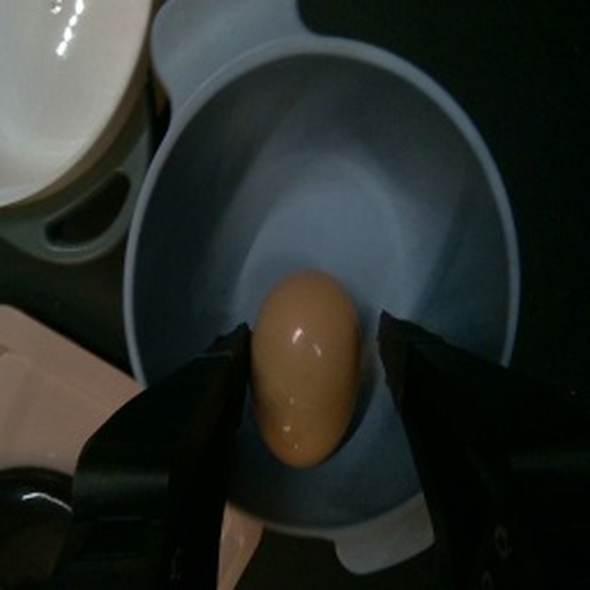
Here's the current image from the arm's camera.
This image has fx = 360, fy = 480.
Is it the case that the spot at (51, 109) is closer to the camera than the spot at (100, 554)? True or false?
False.
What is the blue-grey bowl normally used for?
It is normally used for holding or serving food.
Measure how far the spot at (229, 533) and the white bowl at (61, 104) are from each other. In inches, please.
Approx. 6.6 inches.
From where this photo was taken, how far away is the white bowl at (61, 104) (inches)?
Approx. 5.9 inches.
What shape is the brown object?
It is a smooth oval, like an egg.
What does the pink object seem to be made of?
Smooth plastic
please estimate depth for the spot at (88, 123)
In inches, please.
Approx. 6.0 inches.
